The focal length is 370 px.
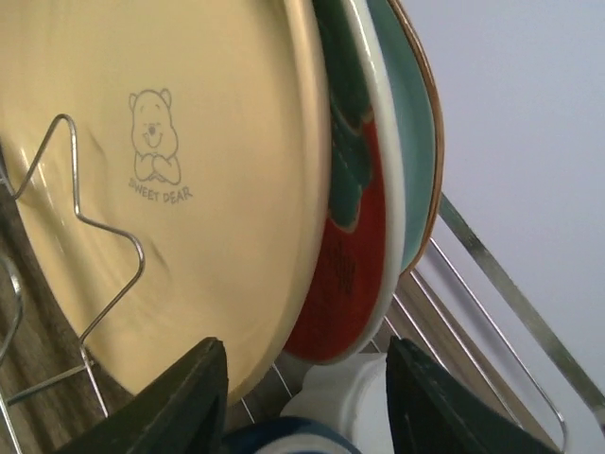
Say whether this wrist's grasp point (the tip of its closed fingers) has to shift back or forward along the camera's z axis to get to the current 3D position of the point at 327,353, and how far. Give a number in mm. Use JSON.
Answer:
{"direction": "forward", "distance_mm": 44}

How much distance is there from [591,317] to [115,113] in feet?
1.36

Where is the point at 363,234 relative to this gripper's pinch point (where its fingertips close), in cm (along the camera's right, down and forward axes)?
(1.6, -3.2, 0.8)

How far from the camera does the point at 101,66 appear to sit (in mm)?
152

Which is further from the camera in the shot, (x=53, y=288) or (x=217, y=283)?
(x=53, y=288)

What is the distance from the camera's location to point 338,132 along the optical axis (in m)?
0.09

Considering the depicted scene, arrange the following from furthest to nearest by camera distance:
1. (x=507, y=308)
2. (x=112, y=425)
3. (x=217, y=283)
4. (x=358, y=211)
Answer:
(x=507, y=308) → (x=217, y=283) → (x=358, y=211) → (x=112, y=425)

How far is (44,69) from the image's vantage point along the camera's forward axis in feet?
0.55

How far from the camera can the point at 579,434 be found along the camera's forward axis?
1.232 ft

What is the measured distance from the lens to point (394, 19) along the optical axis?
0.13 meters

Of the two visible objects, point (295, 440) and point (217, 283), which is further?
point (217, 283)

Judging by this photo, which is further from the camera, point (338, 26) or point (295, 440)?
point (295, 440)

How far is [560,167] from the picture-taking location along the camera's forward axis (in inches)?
12.50

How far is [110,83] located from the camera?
15.2cm

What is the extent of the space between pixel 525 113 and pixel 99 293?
0.35 metres

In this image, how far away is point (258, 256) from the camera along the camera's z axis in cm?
11.5

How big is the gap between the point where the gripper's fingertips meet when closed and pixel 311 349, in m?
0.06

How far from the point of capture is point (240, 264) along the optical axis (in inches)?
4.78

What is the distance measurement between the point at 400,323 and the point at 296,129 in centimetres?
29.8

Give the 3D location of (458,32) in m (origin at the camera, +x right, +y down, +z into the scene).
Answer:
(0.144, -0.177, 0.333)

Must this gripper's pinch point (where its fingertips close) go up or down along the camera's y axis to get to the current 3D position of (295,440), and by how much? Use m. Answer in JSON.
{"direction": "down", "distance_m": 0.029}

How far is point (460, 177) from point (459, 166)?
1.1cm

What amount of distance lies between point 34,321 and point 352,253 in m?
0.17

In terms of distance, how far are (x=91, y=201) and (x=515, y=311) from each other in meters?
0.29

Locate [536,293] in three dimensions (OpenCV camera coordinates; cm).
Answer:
(23.2, 6.6, 36.0)

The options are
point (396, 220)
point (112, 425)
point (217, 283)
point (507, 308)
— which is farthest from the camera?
point (507, 308)

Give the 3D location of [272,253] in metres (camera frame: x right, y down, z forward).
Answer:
(-0.008, 0.008, 0.110)
